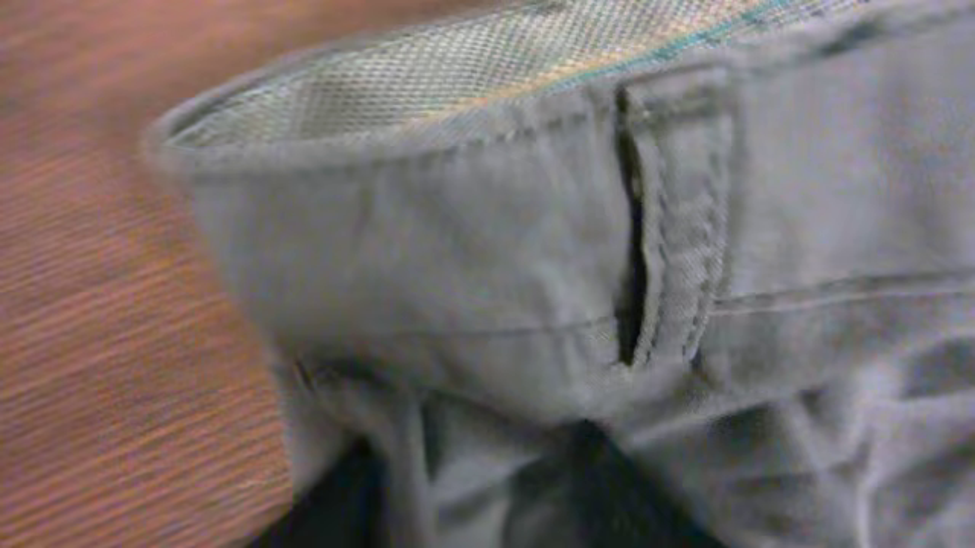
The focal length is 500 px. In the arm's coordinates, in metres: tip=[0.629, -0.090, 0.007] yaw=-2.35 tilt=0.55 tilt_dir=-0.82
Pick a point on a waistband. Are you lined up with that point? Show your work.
Waistband: pixel (456, 229)
Spot straight below the gripper: (483, 430)
Error right in the picture ≈ -0.007 m
Error up in the picture ≈ 0.045 m
Picture right, in the arm's axes = (cos(yaw), sin(yaw)) = (cos(-2.35), sin(-2.35)) = (-0.703, -0.711)
Picture up, in the arm's axes = (-sin(yaw), cos(yaw)) = (0.711, -0.703)
Move = error right × picture right + error up × picture up = -0.007 × (-0.703, -0.711) + 0.045 × (0.711, -0.703) = (0.037, -0.027) m
Target = tip + move = (0.629, -0.090) + (0.037, -0.027) = (0.666, -0.117) m
Length of the move = √(0.037² + (-0.027)²) = 0.046 m
Lined up (within 0.02 m)? 0.046 ≥ 0.02, so no
